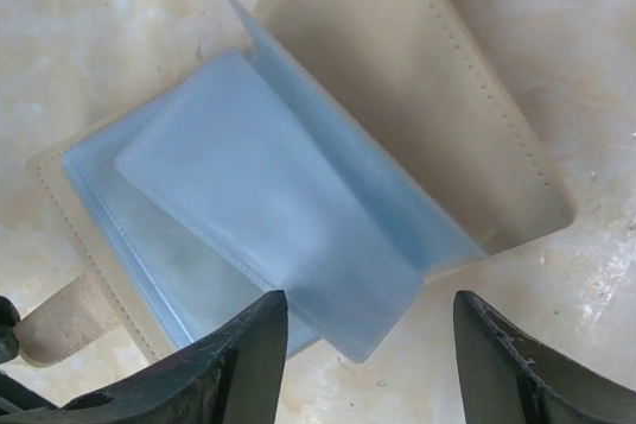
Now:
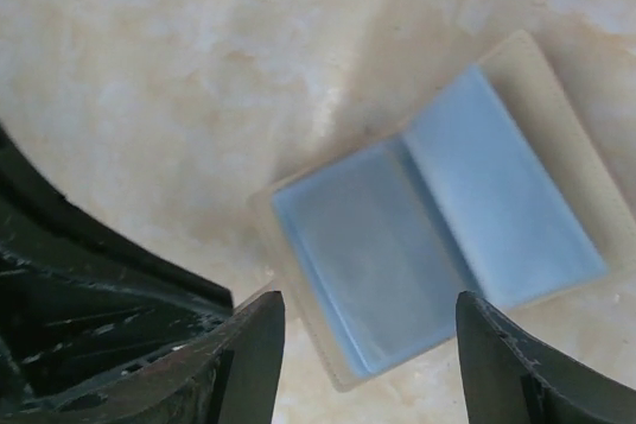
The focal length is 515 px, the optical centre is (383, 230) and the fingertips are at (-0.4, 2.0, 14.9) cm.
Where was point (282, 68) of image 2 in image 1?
out of view
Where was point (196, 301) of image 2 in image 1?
out of view
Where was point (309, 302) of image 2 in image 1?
[130, 299]
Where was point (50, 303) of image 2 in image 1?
out of view
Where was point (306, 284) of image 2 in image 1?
[124, 275]
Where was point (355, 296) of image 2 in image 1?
[193, 286]
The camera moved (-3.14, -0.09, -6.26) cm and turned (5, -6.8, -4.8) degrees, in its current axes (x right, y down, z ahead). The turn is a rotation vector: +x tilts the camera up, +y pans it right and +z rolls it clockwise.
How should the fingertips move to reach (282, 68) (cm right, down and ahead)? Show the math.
Match in image 1: out of view, so can't triangulate
Estimated depth ≈ 27.2 cm
Right of the camera = (x − centre x) × depth ÷ focal length = (282 − 383) × 27.2 ÷ 515 = -5.3 cm
Down from the camera = (y − centre y) × depth ÷ focal length = (68 − 230) × 27.2 ÷ 515 = -8.6 cm
Offset = (right, down, depth) − fingertips = (-5.3, -8.6, 27.2) − (-0.4, 2.0, 14.9) = (-4.9, -10.6, 12.3) cm
Would the fingertips close on that exact spot? no
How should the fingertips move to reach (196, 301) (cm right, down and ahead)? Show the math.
Match in image 1: out of view, so can't triangulate
Estimated depth ≈ 21.2 cm
Right of the camera = (x − centre x) × depth ÷ focal length = (196 − 383) × 21.2 ÷ 515 = -7.7 cm
Down from the camera = (y − centre y) × depth ÷ focal length = (301 − 230) × 21.2 ÷ 515 = 2.9 cm
Offset = (right, down, depth) − fingertips = (-7.7, 2.9, 21.2) − (-0.4, 2.0, 14.9) = (-7.3, 0.9, 6.3) cm
Would the fingertips close on that exact spot? no
